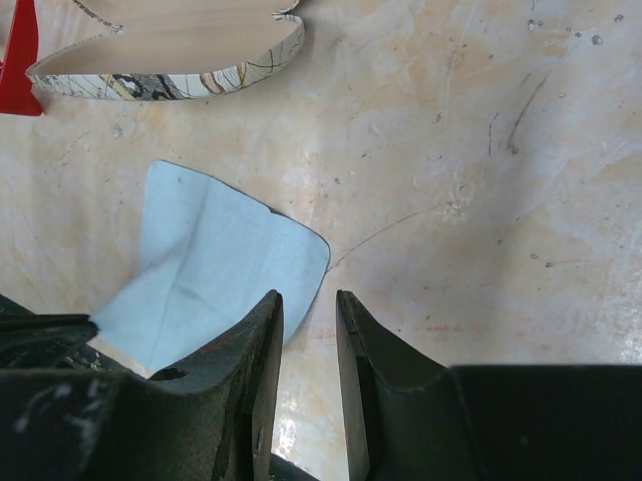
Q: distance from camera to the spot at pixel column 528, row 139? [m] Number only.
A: 0.140
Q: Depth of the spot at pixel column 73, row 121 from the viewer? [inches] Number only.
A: 10.9
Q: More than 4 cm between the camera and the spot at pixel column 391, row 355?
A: yep
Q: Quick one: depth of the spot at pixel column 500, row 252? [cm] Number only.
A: 14.9
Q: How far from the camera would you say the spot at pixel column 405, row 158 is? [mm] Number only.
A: 162
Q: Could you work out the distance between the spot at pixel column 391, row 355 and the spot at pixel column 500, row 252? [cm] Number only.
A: 8.5
